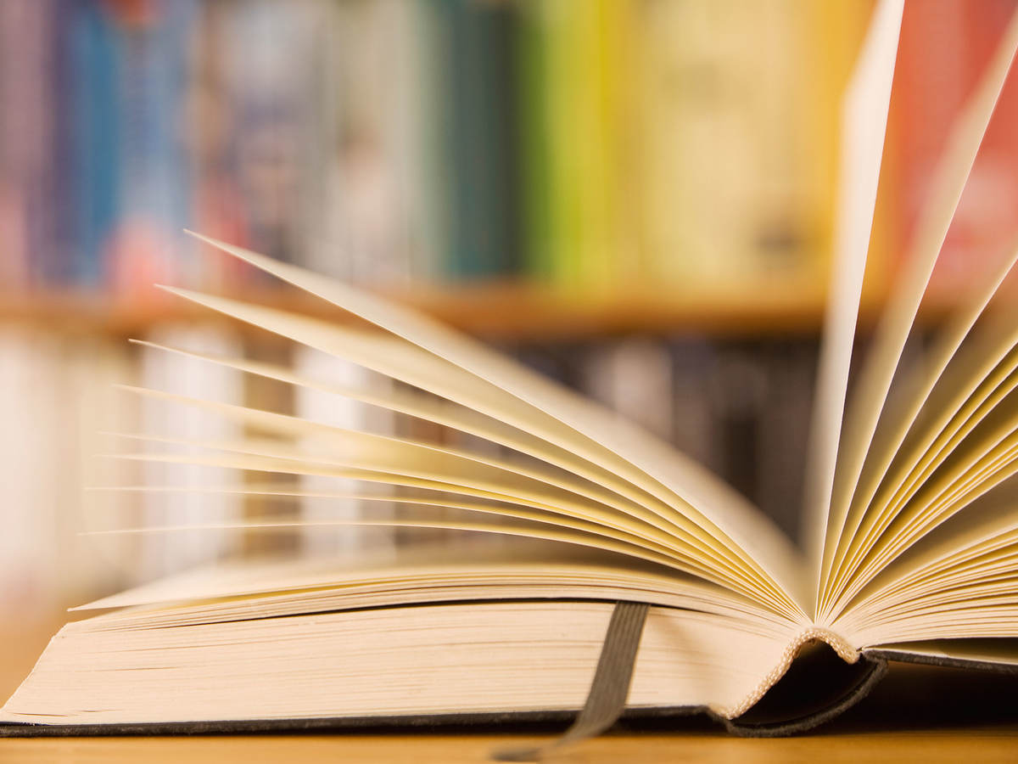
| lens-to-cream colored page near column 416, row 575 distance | 8.5 in |
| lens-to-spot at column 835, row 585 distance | 8.1 in |
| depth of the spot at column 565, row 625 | 8.5 in |
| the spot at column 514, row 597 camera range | 8.5 in |
